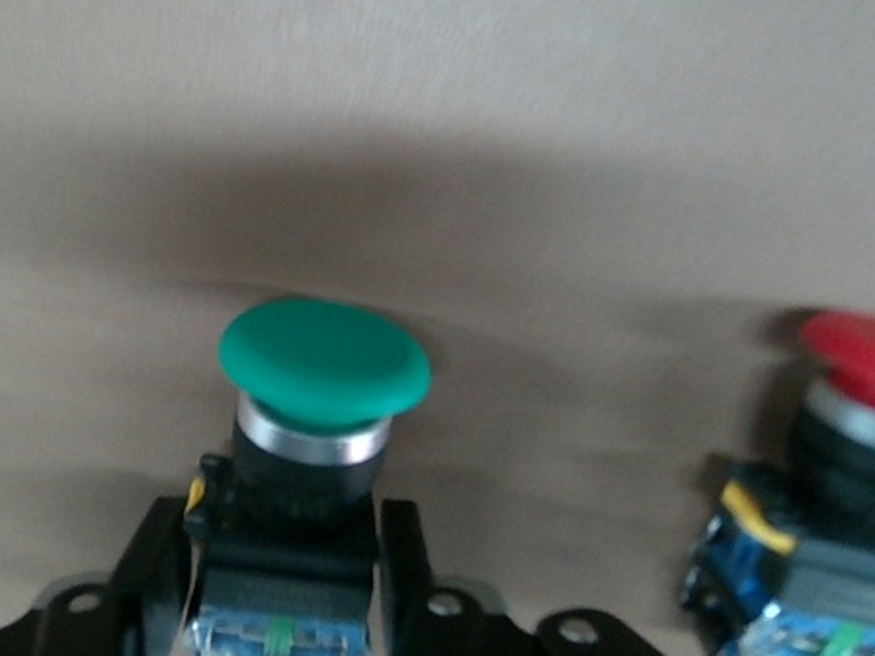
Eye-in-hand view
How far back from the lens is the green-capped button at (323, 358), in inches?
About 5.3 inches
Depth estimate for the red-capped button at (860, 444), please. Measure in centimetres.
About 14.0 centimetres
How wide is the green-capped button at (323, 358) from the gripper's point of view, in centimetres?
About 3.8 centimetres
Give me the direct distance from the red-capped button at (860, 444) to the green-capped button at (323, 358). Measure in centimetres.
About 10.2 centimetres
